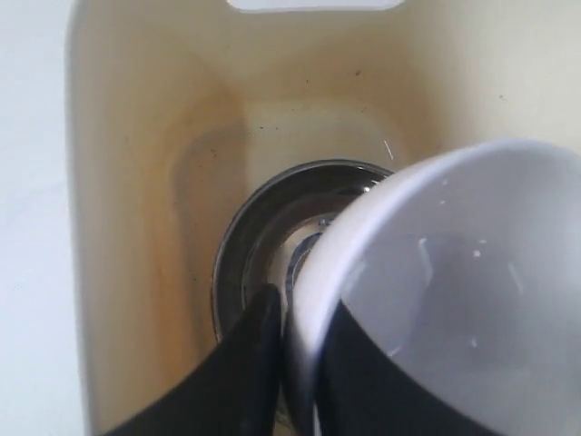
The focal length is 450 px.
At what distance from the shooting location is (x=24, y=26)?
10.23 inches

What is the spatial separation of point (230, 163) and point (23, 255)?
0.399 feet

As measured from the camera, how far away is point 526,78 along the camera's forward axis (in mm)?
182

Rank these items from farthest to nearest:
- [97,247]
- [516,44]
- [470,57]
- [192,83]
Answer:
[97,247] → [192,83] → [470,57] → [516,44]

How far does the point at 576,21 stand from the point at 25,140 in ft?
0.889

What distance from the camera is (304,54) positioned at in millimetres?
229

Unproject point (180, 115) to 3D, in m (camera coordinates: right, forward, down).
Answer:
(-0.059, 0.243, -0.045)

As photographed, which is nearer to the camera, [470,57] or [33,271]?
[470,57]

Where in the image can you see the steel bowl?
(273,228)

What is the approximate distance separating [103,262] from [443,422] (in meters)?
0.227

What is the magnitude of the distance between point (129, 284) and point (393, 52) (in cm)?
18.8

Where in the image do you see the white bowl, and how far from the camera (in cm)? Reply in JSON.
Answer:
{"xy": [454, 273], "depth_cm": 15.6}

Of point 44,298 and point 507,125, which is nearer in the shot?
point 507,125

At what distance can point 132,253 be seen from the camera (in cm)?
25.3

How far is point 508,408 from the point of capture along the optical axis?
149 millimetres

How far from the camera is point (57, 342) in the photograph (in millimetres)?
237

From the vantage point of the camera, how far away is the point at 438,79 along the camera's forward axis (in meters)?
0.224

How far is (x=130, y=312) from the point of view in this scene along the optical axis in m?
0.247

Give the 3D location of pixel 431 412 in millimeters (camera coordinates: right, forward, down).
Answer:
(20, 64, 30)
